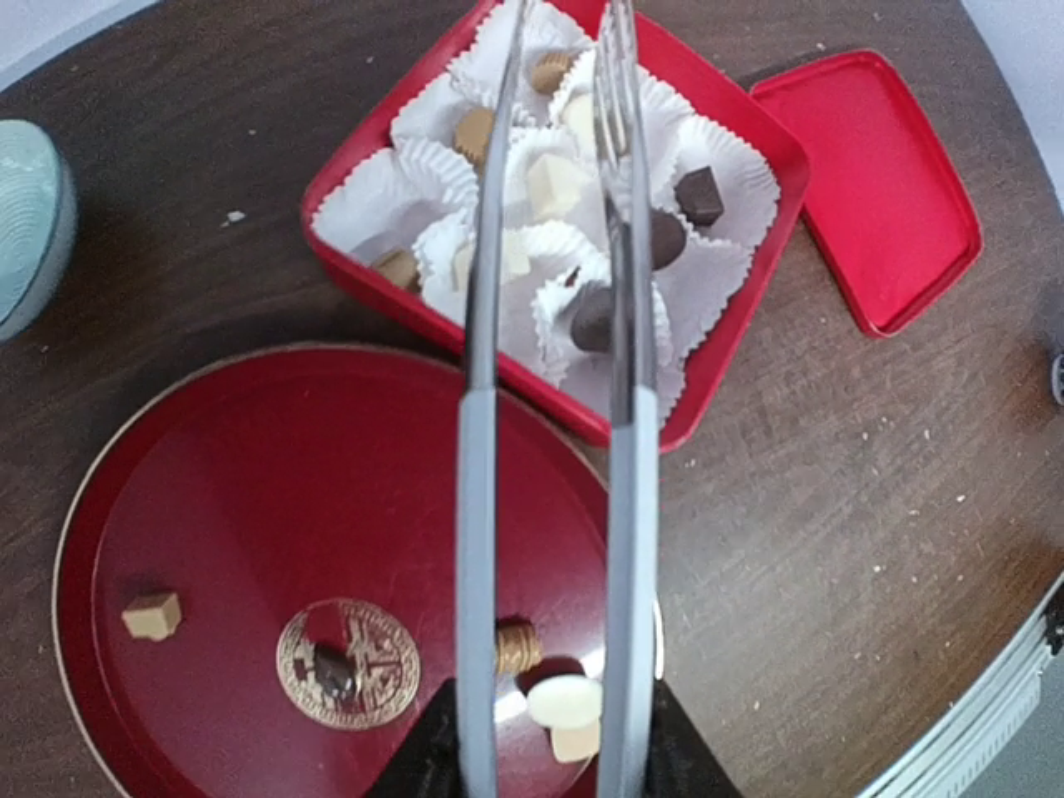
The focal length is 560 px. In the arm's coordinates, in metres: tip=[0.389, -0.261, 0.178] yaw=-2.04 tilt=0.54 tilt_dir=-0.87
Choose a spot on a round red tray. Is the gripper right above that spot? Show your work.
Round red tray: pixel (278, 491)
Where the gripper would land: (552, 706)
Gap right in the image ≈ -0.089 m
Gap up in the image ≈ 0.027 m
Image right, in the arm's axes = (cos(yaw), sin(yaw)) = (cos(-2.04), sin(-2.04)) = (-0.452, -0.892)
Image up, in the arm's axes = (-sin(yaw), cos(yaw)) = (0.892, -0.452)
Move = gap right · image right + gap up · image up = -0.089 · (-0.452, -0.892) + 0.027 · (0.892, -0.452) = (0.064, 0.067) m
Goal = tip + move = (0.389, -0.261) + (0.064, 0.067) = (0.453, -0.194) m
Distance to move = √(0.064² + 0.067²) = 0.093 m
Lined up (within 0.02 m)? 0.093 ≥ 0.02, so no
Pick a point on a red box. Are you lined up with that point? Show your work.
Red box: pixel (667, 57)
Where the gripper would land: (552, 706)
Gap right in the image ≈ 0.086 m
Gap up in the image ≈ 0.246 m
Image right, in the arm's axes = (cos(yaw), sin(yaw)) = (cos(-2.04), sin(-2.04)) = (-0.452, -0.892)
Image up, in the arm's axes = (-sin(yaw), cos(yaw)) = (0.892, -0.452)
Move = gap right · image right + gap up · image up = 0.086 · (-0.452, -0.892) + 0.246 · (0.892, -0.452) = (0.181, -0.188) m
Goal = tip + move = (0.389, -0.261) + (0.181, -0.188) = (0.570, -0.449) m
Distance to move = √(0.181² + (-0.188)²) = 0.261 m
Lined up (within 0.02 m)? 0.261 ≥ 0.02, so no
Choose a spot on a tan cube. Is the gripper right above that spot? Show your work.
Tan cube: pixel (153, 615)
Where the gripper would land: (552, 706)
Gap right in the image ≈ -0.150 m
Gap up in the image ≈ -0.032 m, after correcting for the viewing angle (in raw pixels, the point is above the landing spot)
Image right, in the arm's axes = (cos(yaw), sin(yaw)) = (cos(-2.04), sin(-2.04)) = (-0.452, -0.892)
Image up, in the arm's axes = (-sin(yaw), cos(yaw)) = (0.892, -0.452)
Move = gap right · image right + gap up · image up = -0.150 · (-0.452, -0.892) + (-0.032) · (0.892, -0.452) = (0.039, 0.148) m
Goal = tip + move = (0.389, -0.261) + (0.039, 0.148) = (0.428, -0.113) m
Distance to move = √(0.039² + 0.148²) = 0.153 m
Lined up (within 0.02 m)? 0.153 ≥ 0.02, so no
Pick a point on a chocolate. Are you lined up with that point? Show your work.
Chocolate: pixel (700, 200)
Where the gripper would land: (552, 706)
Gap right in the image ≈ 0.110 m
Gap up in the image ≈ 0.175 m
Image right, in the arm's axes = (cos(yaw), sin(yaw)) = (cos(-2.04), sin(-2.04)) = (-0.452, -0.892)
Image up, in the arm's axes = (-sin(yaw), cos(yaw)) = (0.892, -0.452)
Move = gap right · image right + gap up · image up = 0.110 · (-0.452, -0.892) + 0.175 · (0.892, -0.452) = (0.106, -0.177) m
Goal = tip + move = (0.389, -0.261) + (0.106, -0.177) = (0.495, -0.438) m
Distance to move = √(0.106² + (-0.177)²) = 0.206 m
Lined up (within 0.02 m)? 0.206 ≥ 0.02, so no
